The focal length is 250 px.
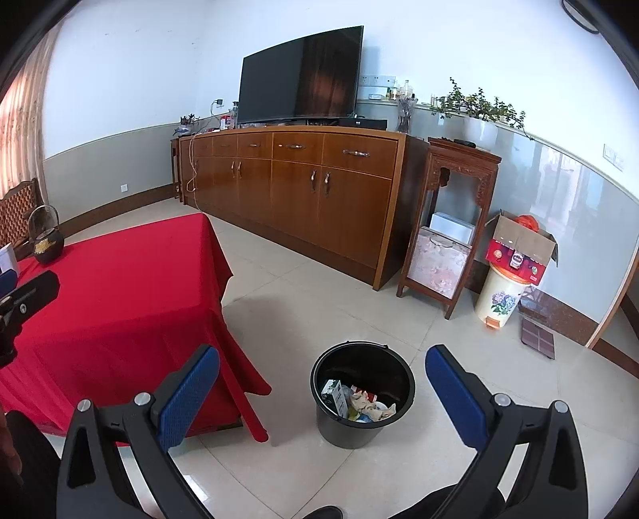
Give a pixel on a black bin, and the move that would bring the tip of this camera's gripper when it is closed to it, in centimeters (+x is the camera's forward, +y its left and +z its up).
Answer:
[361, 393], offset (43.7, -10.0, -26.0)

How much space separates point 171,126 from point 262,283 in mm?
2535

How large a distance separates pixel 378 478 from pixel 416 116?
160.2 centimetres

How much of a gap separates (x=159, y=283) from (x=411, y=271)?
41.25 inches

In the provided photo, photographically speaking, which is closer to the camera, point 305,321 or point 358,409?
point 358,409

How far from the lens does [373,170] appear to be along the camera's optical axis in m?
0.99

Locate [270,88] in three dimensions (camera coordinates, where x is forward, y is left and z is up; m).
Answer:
(1.419, 0.389, 1.417)

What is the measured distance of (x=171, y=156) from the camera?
2.30 metres

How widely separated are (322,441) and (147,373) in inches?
19.34

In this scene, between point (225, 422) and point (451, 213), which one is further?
point (451, 213)

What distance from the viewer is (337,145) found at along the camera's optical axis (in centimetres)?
104.1

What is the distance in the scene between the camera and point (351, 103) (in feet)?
3.76

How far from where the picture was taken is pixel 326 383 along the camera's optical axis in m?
0.58

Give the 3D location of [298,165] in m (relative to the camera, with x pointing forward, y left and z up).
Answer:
(1.227, 0.128, 0.597)

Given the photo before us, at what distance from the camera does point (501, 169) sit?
3.065ft

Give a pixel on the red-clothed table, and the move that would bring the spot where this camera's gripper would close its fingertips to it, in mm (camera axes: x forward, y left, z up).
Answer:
(112, 288), offset (241, 437, 11)

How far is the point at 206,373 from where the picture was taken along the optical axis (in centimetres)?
9.3

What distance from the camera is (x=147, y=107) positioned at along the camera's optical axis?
1763 millimetres

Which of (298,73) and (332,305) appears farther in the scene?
(298,73)
